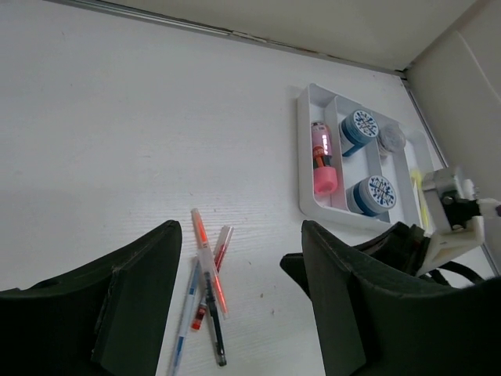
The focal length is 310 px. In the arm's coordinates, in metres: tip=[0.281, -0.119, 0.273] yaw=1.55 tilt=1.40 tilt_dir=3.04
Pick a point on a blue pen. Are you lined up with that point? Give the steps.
Blue pen: pixel (193, 280)
Where the gripper would land if it went straight down: (159, 303)
Gap right in the picture ≈ 0.038 m
Gap up in the picture ≈ 0.029 m
Picture right, in the arm's axes = (cos(yaw), sin(yaw)) = (cos(1.55), sin(1.55)) = (0.021, 1.000)
Picture up, in the arm's axes = (-sin(yaw), cos(yaw)) = (-1.000, 0.021)
Move = gap right × picture right + gap up × picture up = 0.038 × (0.021, 1.000) + 0.029 × (-1.000, 0.021) = (-0.028, 0.039) m
New position = tip + move = (0.281, -0.119) + (-0.028, 0.039) = (0.253, -0.080) m
Distance to move = √((-0.028)² + 0.039²) = 0.048 m
Lined up (within 0.02 m)? 0.048 ≥ 0.02, so no
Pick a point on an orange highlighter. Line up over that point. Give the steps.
Orange highlighter: pixel (206, 258)
Where the gripper would land if it went straight down: (159, 303)
Gap right in the picture ≈ 0.048 m
Gap up in the picture ≈ 0.053 m
Picture right, in the arm's axes = (cos(yaw), sin(yaw)) = (cos(1.55), sin(1.55)) = (0.021, 1.000)
Picture up, in the arm's axes = (-sin(yaw), cos(yaw)) = (-1.000, 0.021)
Move = gap right × picture right + gap up × picture up = 0.048 × (0.021, 1.000) + 0.053 × (-1.000, 0.021) = (-0.052, 0.049) m
New position = tip + move = (0.281, -0.119) + (-0.052, 0.049) = (0.229, -0.070) m
Distance to move = √((-0.052)² + 0.049²) = 0.071 m
Lined up to begin with (within 0.02 m)? 0.071 ≥ 0.02, so no
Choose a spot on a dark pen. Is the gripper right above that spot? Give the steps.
Dark pen: pixel (211, 301)
Where the gripper would land if it went straight down: (159, 303)
Gap right in the picture ≈ 0.061 m
Gap up in the picture ≈ 0.003 m
Picture right, in the arm's axes = (cos(yaw), sin(yaw)) = (cos(1.55), sin(1.55)) = (0.021, 1.000)
Picture up, in the arm's axes = (-sin(yaw), cos(yaw)) = (-1.000, 0.021)
Move = gap right × picture right + gap up × picture up = 0.061 × (0.021, 1.000) + 0.003 × (-1.000, 0.021) = (-0.002, 0.061) m
New position = tip + move = (0.281, -0.119) + (-0.002, 0.061) = (0.279, -0.058) m
Distance to move = √((-0.002)² + 0.061²) = 0.061 m
Lined up (within 0.02 m)? 0.061 ≥ 0.02, so no
